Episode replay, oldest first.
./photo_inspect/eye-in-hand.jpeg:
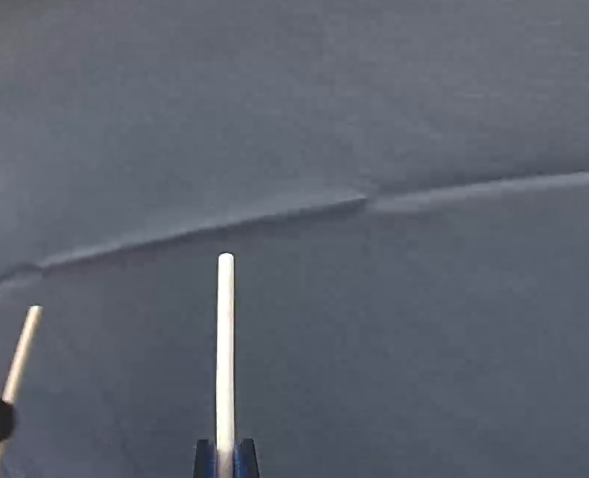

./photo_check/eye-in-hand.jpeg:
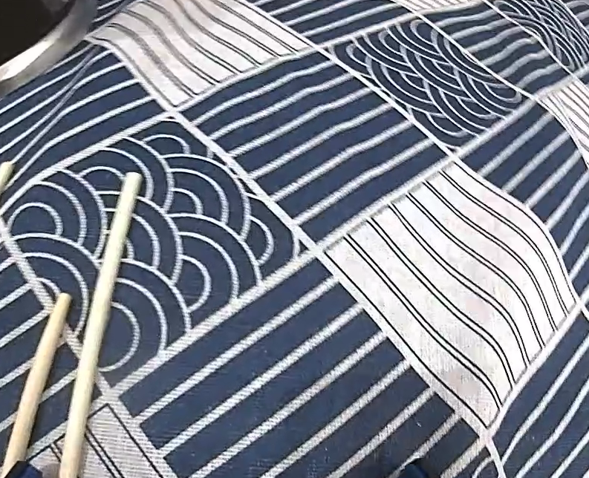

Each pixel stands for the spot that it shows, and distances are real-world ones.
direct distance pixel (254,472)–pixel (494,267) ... 0.102 m
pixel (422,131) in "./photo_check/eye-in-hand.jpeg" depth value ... 0.172 m
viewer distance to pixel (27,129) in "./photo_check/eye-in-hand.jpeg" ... 0.150 m
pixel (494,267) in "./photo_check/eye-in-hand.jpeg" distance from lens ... 0.146 m
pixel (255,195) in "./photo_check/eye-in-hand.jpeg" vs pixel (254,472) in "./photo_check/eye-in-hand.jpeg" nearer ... Pixel (254,472) in "./photo_check/eye-in-hand.jpeg"
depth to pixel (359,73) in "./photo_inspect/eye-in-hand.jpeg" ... 0.206 m
